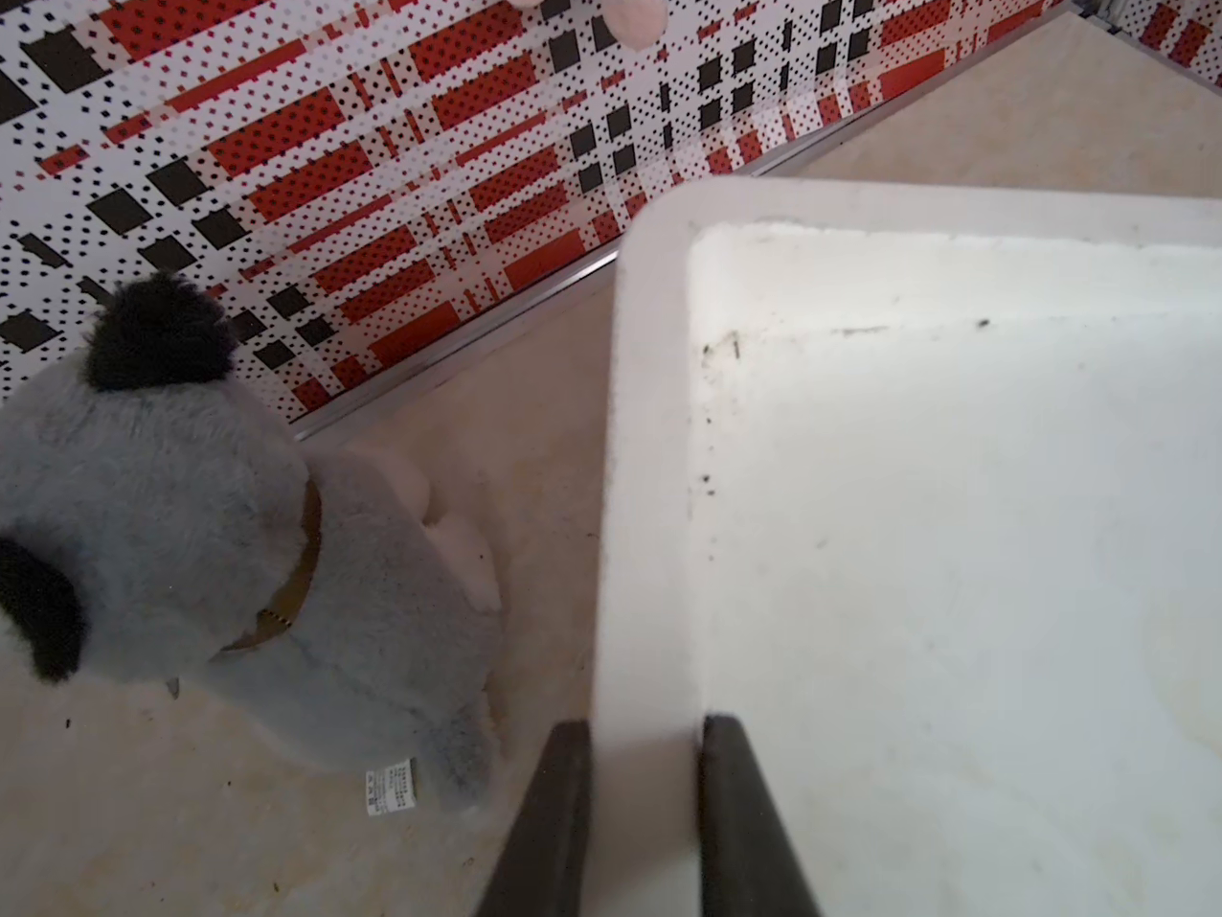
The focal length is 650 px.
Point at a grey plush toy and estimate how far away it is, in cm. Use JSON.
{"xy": [187, 538], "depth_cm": 22.0}
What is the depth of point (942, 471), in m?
0.14
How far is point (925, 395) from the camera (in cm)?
14.8
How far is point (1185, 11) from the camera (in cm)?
57.4
